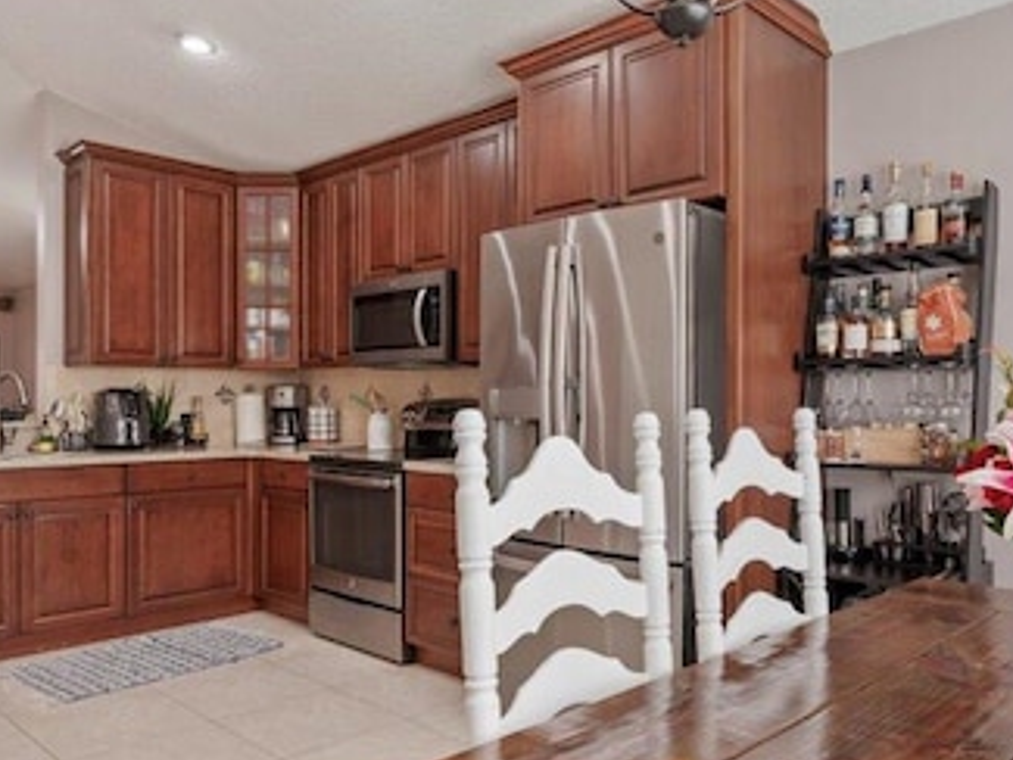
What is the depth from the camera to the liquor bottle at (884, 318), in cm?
283.4
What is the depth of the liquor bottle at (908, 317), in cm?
281.1
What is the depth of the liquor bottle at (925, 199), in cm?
278.3
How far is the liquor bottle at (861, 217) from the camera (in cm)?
290.6
